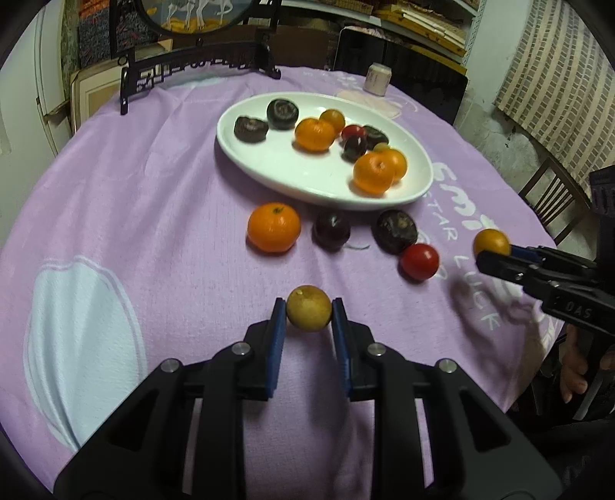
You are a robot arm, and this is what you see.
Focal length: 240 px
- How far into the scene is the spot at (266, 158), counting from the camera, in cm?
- 23.2 cm.
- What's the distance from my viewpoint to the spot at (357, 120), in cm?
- 32.5 cm.
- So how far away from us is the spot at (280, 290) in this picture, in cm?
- 15.5 cm.
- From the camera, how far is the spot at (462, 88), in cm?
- 109.7 cm.
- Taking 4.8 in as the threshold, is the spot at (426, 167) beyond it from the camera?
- Yes.
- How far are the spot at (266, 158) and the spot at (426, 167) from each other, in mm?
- 185 mm.
